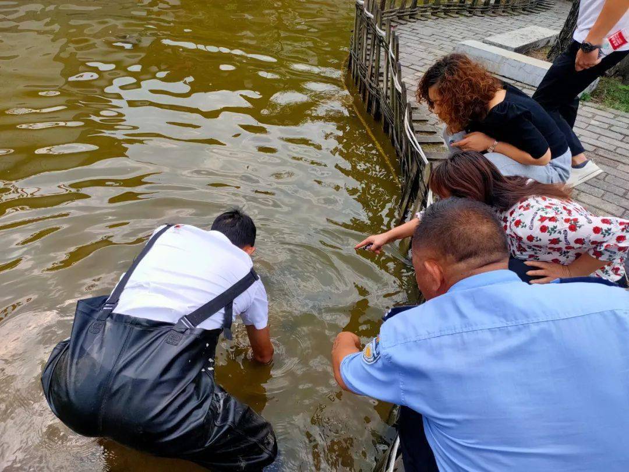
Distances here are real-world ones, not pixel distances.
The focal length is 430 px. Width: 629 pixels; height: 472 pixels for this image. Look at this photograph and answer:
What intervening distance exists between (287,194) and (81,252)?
2.23 m

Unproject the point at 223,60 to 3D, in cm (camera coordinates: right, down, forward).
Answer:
(-172, -331, 805)

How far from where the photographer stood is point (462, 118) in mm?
3088

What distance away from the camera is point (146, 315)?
2045mm

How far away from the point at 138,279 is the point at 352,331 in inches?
77.8

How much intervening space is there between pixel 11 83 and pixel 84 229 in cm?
403

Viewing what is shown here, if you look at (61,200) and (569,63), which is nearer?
(569,63)

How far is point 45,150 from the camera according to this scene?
5.26 metres

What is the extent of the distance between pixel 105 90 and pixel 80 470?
5.84 metres

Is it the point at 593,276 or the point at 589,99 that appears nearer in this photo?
the point at 593,276

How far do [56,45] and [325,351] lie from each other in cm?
788

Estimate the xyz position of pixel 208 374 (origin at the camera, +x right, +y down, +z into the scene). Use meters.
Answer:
(-0.55, 0.72, 2.21)

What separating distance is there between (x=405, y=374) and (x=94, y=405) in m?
1.38

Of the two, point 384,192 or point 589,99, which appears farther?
point 589,99

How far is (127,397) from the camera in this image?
1877mm

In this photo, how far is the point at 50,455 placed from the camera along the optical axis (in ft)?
8.42

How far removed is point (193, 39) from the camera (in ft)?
28.6

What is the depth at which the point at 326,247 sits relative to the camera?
14.3 feet

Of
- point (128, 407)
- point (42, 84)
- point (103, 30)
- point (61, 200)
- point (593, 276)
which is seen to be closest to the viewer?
point (128, 407)

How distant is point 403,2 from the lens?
10.2 meters

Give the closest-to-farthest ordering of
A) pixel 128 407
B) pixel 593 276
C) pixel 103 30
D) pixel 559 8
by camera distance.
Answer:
pixel 128 407 → pixel 593 276 → pixel 103 30 → pixel 559 8

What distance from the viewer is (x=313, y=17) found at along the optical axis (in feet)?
36.1

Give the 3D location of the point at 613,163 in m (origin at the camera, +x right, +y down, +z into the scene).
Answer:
(3.62, -0.88, 5.14)
